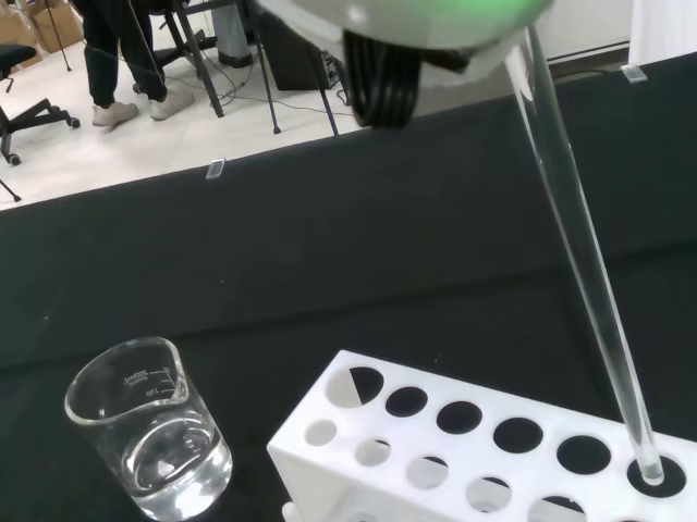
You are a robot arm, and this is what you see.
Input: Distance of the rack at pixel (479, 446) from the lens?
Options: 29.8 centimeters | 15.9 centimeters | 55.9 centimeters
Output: 29.8 centimeters
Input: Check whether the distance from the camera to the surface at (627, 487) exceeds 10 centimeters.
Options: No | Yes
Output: Yes
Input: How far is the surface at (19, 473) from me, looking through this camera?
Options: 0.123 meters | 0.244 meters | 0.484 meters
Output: 0.484 meters
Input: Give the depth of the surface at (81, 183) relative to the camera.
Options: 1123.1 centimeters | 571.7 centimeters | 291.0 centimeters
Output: 291.0 centimeters
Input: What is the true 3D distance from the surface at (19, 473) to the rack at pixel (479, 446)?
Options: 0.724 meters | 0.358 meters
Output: 0.358 meters
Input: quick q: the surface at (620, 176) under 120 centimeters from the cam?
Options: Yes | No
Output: Yes
